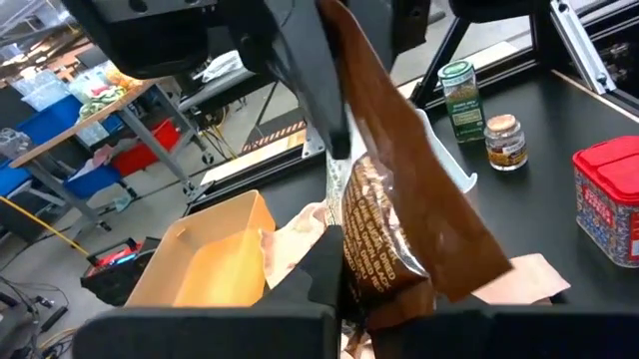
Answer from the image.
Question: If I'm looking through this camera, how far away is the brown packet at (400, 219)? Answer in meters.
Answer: It's roughly 0.06 meters from the lens.

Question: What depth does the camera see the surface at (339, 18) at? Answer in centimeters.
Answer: That's 8 centimeters.

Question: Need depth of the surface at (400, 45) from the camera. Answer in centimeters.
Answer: Looks like 13 centimeters.

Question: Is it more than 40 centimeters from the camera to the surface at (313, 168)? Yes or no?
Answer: Yes.

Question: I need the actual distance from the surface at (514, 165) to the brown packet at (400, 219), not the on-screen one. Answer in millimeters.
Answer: I get 392 millimeters.

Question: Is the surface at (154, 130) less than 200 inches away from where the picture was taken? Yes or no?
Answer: Yes.

